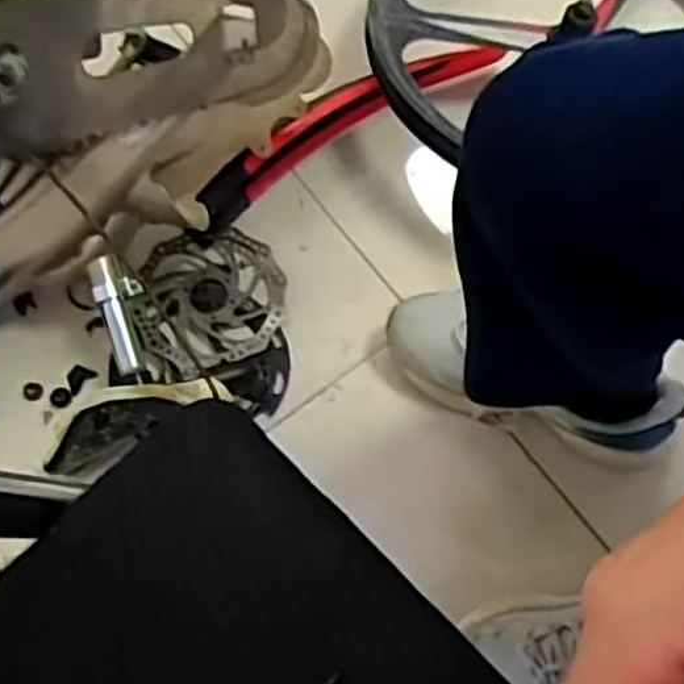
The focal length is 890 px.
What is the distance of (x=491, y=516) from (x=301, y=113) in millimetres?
419

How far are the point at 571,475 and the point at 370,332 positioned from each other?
242mm

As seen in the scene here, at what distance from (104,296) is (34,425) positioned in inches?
6.35

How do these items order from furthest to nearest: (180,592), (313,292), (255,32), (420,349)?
1. (313,292)
2. (420,349)
3. (255,32)
4. (180,592)

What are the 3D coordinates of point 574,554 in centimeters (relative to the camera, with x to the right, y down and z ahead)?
(21.3, 19.5, 79.2)

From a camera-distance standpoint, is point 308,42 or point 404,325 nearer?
point 308,42

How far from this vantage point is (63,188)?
80.1 cm

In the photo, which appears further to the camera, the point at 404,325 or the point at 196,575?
the point at 404,325

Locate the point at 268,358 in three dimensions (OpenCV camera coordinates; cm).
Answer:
(-7.0, 1.7, 87.9)

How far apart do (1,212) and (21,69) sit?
4.97 inches

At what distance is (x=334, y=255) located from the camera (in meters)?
0.93

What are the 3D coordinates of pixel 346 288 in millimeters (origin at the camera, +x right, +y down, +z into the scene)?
(6, -53, 915)

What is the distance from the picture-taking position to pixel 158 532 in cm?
38.0

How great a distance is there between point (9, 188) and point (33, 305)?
0.429ft

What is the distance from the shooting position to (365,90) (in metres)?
0.91

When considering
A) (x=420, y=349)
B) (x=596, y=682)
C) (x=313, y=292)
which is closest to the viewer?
(x=596, y=682)

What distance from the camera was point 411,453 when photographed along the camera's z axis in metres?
0.84

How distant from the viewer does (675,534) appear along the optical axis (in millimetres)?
193

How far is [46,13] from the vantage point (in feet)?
2.60

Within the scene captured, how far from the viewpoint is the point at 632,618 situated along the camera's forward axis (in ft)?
0.62

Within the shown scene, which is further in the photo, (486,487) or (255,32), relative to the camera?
(486,487)

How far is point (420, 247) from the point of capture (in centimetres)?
93.6

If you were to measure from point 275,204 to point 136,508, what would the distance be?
59.7 centimetres
